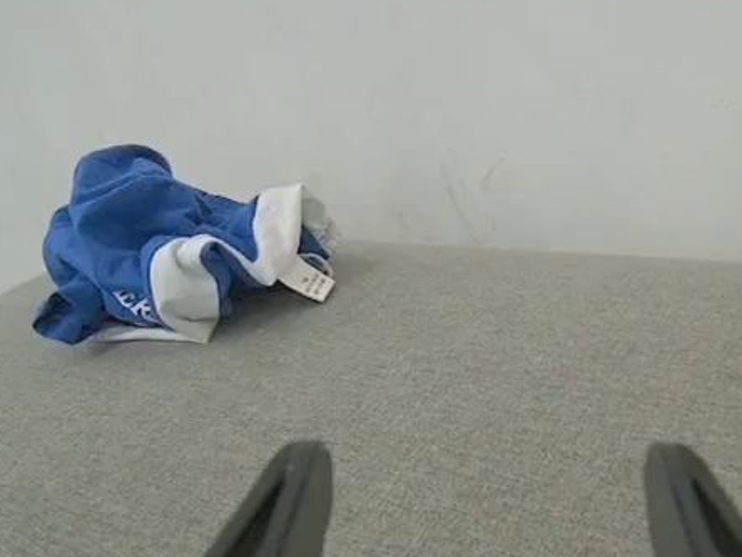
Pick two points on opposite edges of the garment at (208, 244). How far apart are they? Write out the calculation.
Physical size: about 16.0 cm
Endpoints: (44, 244), (331, 244)
Size in pixels = 331 - 44 = 287 px
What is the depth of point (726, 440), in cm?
28.0
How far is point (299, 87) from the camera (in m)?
0.673
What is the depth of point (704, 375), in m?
0.318
